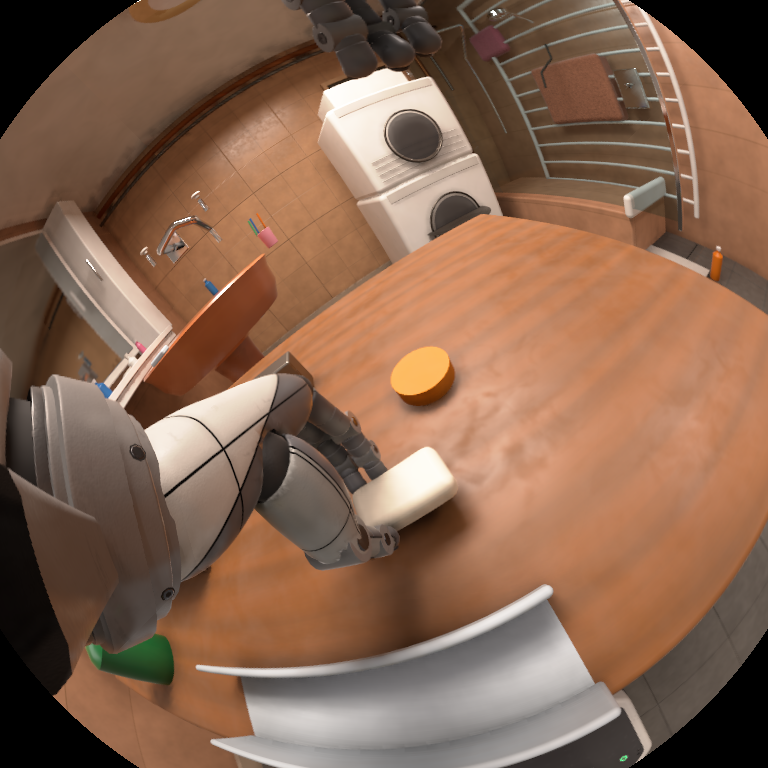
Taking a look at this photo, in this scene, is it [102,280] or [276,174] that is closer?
[102,280]

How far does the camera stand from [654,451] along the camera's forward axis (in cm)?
11.9

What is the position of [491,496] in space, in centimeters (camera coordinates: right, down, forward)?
(7.6, 8.0, 17.3)

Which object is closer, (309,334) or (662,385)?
(662,385)

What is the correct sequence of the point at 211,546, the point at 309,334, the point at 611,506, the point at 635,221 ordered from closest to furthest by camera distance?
the point at 211,546 → the point at 611,506 → the point at 309,334 → the point at 635,221

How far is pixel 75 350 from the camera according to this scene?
884mm

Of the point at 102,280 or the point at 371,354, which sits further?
the point at 102,280

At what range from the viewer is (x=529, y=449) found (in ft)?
0.590

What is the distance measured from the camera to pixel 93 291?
1.107 meters

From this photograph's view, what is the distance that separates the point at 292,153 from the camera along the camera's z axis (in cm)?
179.4

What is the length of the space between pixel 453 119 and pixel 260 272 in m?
1.694

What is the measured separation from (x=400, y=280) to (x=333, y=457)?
39.0cm

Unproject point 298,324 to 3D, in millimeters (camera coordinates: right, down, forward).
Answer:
(-908, -632, 2774)

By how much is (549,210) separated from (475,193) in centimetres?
61.8

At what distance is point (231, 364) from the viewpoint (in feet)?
4.328

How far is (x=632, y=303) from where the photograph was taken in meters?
0.195

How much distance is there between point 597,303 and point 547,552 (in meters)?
0.247

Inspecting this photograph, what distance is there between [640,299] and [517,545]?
27.3 centimetres

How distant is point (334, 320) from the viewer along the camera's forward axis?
0.512 metres

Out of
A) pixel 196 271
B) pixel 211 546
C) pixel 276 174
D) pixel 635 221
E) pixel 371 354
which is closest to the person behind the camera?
pixel 211 546

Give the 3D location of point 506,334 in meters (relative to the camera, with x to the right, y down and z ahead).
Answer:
(0.128, -0.052, 0.265)

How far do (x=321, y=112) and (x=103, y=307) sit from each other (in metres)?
2.198

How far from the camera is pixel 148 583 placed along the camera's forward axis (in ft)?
0.084
